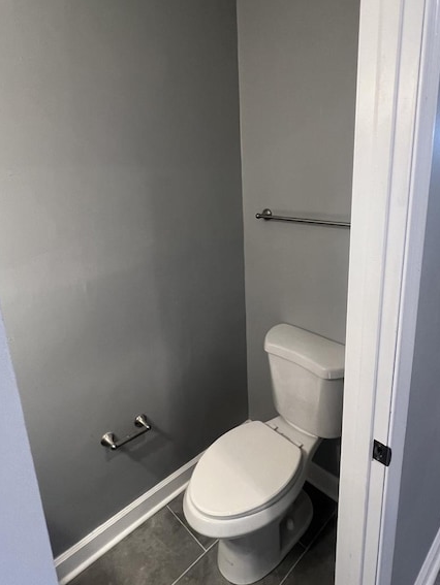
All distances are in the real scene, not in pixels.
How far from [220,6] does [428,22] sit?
123cm

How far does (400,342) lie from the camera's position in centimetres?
72

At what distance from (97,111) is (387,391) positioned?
4.05ft

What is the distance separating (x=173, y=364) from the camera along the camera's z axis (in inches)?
65.9

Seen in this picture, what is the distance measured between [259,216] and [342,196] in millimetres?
414

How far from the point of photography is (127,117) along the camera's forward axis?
129 centimetres

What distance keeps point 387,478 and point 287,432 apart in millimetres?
760

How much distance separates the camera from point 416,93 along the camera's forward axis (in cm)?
57

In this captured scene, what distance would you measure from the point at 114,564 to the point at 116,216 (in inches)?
54.5

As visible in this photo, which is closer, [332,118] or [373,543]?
[373,543]

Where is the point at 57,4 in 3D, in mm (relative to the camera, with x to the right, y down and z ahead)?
(-506, -905, 1075)

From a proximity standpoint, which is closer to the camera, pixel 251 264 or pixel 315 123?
pixel 315 123

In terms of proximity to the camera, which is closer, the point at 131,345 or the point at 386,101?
the point at 386,101

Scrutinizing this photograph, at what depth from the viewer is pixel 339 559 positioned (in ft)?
3.26

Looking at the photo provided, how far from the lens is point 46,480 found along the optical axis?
1.42 metres

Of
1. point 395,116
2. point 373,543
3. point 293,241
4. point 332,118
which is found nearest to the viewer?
point 395,116

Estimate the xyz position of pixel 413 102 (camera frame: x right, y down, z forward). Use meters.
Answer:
(0.34, -0.33, 0.57)

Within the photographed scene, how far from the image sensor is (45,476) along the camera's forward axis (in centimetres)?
142

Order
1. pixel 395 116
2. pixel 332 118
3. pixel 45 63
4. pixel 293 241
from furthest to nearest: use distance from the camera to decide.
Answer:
pixel 293 241 → pixel 332 118 → pixel 45 63 → pixel 395 116

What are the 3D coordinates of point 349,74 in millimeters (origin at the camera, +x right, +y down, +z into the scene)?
(474, -798, 1202)

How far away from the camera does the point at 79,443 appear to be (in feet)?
4.80

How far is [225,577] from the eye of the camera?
1474mm

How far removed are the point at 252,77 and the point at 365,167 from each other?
112 cm
